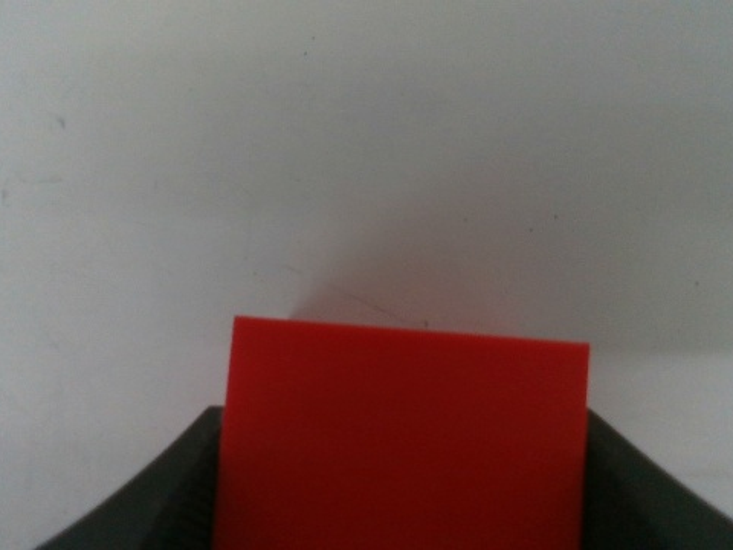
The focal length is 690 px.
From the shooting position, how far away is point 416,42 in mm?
150

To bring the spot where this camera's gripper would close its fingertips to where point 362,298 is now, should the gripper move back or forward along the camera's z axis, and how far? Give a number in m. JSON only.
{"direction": "forward", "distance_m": 0.025}

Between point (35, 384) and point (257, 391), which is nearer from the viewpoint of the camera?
point (257, 391)

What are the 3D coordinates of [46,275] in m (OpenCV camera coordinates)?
(-0.068, 0.000, 0.145)

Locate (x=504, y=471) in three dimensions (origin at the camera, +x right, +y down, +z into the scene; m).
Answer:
(0.021, 0.030, 0.105)

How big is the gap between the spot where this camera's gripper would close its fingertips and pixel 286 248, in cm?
5.1

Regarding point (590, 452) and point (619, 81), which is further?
point (619, 81)

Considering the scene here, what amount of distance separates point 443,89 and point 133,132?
67mm

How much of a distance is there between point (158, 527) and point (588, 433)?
6.4cm

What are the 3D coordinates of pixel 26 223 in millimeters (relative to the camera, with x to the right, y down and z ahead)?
(-73, -11, 146)

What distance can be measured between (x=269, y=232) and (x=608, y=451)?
79mm

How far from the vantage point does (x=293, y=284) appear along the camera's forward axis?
5.69 inches

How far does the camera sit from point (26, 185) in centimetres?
14.7

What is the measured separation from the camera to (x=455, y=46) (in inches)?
5.89

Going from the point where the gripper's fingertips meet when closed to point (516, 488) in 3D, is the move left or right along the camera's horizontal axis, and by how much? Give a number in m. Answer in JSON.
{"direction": "right", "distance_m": 0.019}

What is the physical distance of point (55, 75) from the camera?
0.150 metres

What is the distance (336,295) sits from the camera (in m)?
0.144

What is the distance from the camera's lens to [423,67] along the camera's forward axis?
0.489 ft

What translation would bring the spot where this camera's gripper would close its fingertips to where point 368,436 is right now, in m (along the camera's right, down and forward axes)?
(-0.003, -0.008, -0.013)

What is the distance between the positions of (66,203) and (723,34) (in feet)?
0.473

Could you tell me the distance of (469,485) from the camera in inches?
4.11

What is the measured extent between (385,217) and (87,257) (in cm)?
6.4

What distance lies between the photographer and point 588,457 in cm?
10.1
